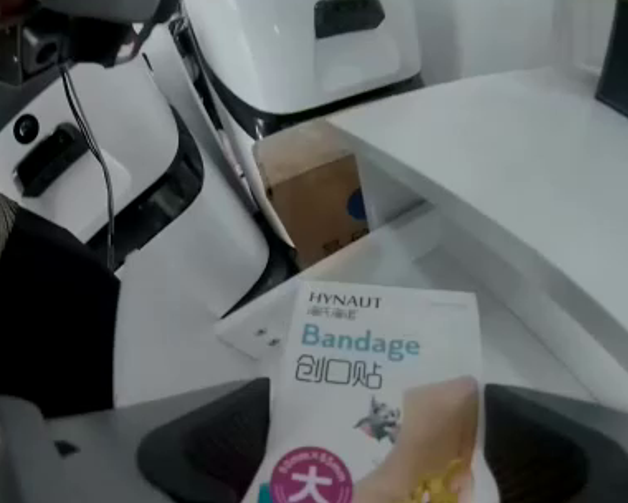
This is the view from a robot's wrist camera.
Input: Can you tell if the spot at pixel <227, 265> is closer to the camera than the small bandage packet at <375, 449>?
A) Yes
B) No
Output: B
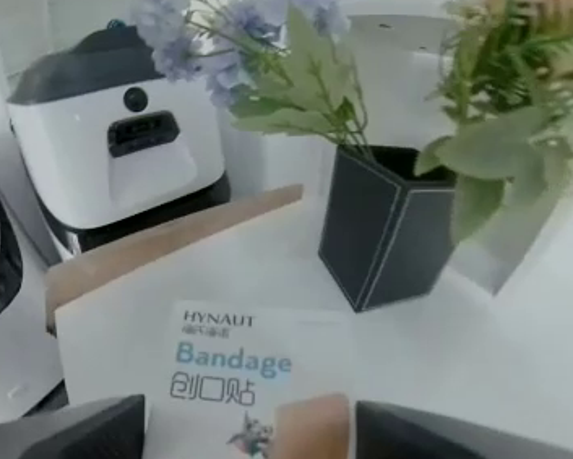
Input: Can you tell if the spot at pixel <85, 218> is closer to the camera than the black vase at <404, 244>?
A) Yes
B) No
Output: B
